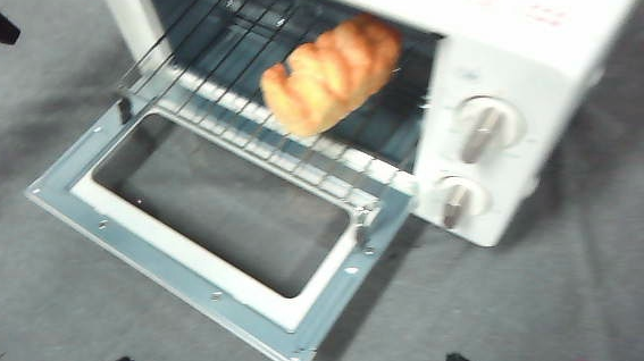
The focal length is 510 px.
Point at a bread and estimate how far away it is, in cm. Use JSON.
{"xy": [337, 69], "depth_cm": 35.0}
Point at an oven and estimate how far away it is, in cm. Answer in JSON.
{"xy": [264, 223], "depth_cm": 45.7}
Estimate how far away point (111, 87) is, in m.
0.554
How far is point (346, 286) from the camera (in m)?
0.381
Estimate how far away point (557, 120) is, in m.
0.261
